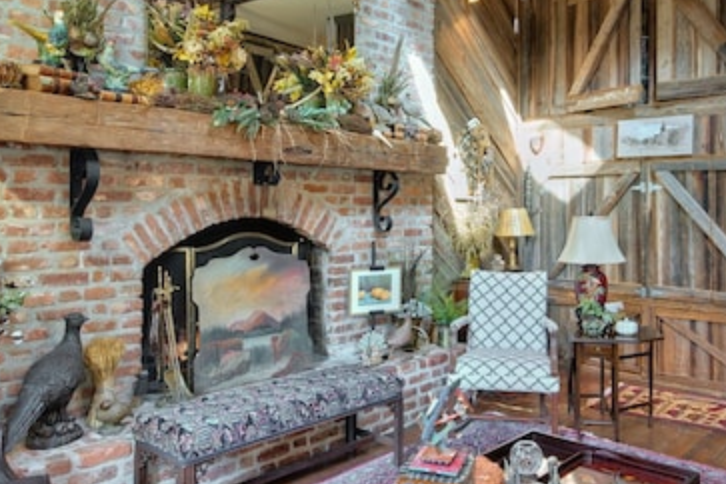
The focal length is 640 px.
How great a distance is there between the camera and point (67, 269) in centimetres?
292

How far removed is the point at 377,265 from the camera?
4127mm

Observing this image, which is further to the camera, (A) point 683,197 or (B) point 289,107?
(A) point 683,197

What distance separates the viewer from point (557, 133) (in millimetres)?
5211

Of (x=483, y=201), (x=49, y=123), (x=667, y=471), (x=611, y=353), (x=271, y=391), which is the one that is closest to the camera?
(x=667, y=471)

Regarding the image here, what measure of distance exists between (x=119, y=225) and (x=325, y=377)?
119cm

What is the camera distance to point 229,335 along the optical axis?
3451 mm

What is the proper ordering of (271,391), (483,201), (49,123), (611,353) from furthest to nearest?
(483,201)
(611,353)
(271,391)
(49,123)

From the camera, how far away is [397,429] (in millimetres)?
3243

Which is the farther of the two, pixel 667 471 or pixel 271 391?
pixel 271 391

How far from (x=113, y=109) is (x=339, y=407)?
1.63 metres

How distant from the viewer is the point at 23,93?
2527 mm

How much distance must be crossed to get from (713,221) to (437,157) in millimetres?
2065

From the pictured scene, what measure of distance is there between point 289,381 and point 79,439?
0.90m

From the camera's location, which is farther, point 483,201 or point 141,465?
point 483,201

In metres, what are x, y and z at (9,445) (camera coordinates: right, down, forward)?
(-1.27, 0.73, 2.58)

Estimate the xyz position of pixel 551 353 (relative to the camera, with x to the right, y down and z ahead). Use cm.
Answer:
(114, 67, 374)

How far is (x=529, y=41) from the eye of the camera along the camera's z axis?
5377 mm

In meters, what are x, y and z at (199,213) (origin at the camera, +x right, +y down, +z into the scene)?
(-0.79, -0.15, 3.28)

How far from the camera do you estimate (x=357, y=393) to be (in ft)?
10.3

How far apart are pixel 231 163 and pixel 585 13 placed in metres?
3.31

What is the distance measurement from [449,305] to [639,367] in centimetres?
159

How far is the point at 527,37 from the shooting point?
538cm
